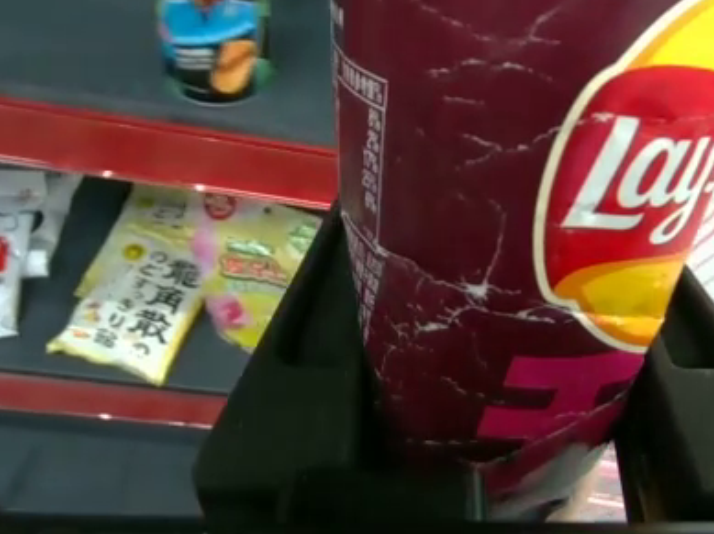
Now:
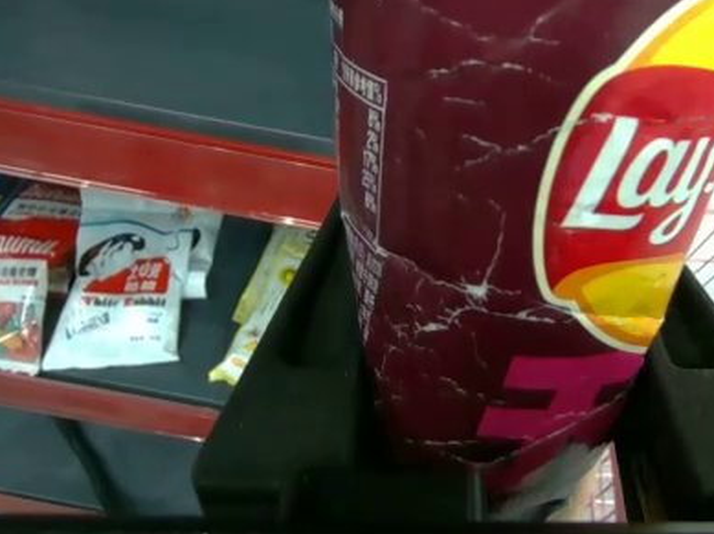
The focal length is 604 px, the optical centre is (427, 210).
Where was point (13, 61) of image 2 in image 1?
out of view
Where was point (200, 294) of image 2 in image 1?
[43, 272]
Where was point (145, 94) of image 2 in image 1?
out of view
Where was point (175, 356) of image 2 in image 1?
[12, 331]
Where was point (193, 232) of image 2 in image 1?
[35, 213]
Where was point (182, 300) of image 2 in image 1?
[22, 278]
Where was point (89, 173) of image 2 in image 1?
out of view
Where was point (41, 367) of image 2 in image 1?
out of view
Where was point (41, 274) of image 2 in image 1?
out of view
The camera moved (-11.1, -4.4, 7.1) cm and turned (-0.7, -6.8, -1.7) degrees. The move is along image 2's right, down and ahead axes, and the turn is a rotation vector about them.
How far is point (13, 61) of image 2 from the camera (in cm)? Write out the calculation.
Match in image 1: out of view, so can't triangulate
Depth by eye: about 32.0 cm
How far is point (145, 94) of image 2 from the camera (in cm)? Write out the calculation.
Match in image 1: out of view, so can't triangulate
Depth by eye: about 31.2 cm
